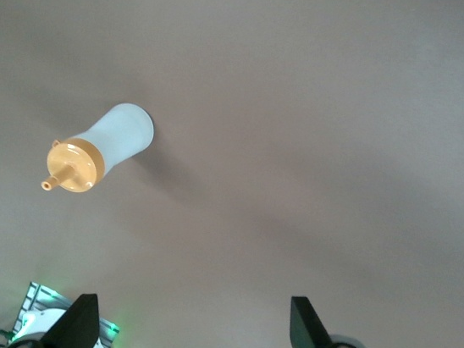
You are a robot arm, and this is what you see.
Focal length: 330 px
> Is it a move to the right to line the TCP up with the sauce bottle located at <102, 152>?
1. No 2. Yes
1
> What's the depth of the sauce bottle located at <102, 152> in this frame?
1. 13 inches 2. 8 inches
1
